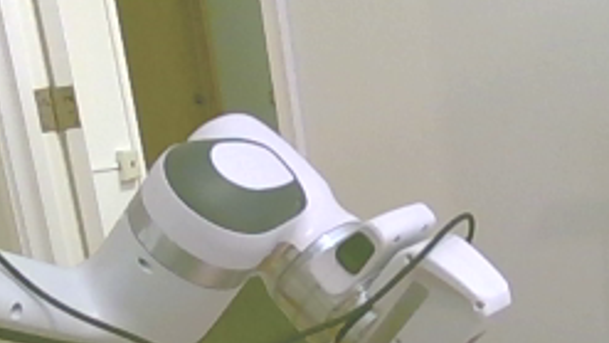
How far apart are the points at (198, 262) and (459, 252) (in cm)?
17.0
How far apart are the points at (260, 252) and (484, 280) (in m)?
0.148
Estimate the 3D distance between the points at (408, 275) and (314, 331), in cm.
8.5
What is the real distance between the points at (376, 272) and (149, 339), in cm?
16.1
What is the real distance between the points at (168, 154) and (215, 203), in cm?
5.0
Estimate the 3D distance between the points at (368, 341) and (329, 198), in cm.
10.9
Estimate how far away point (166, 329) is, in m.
0.654
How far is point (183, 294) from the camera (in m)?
0.637
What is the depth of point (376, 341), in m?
0.687
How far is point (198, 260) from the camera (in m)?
0.620
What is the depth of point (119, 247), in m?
0.640
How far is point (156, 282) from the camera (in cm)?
63.2
